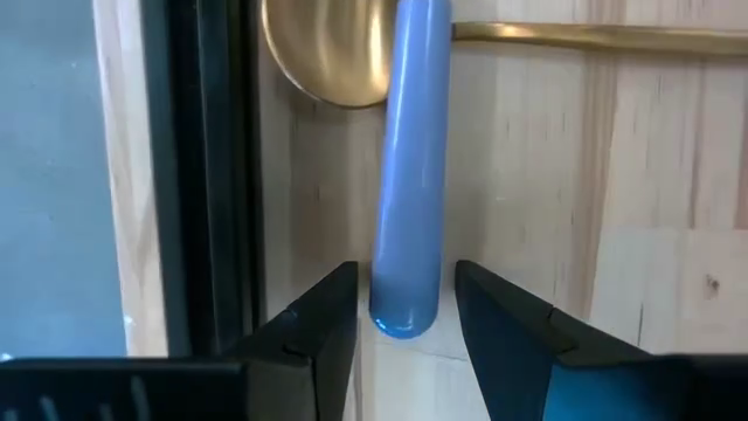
Q1. If the picture were reflected across its vertical centre line, is the gold spoon at (329, 53) then to the left or right of the black frame rail at (212, 176)?
A1. left

Q2. Sliding the black frame rail at (212, 176) straight sideways out of the frame, which way is the shorter trip, left or right?
A2. left

Q3. A scanner reads this picture one horizontal line at a time, beginning with the top line. Which of the gold spoon at (329, 53) or the black frame rail at (212, 176) does it reach first?
A3. the gold spoon

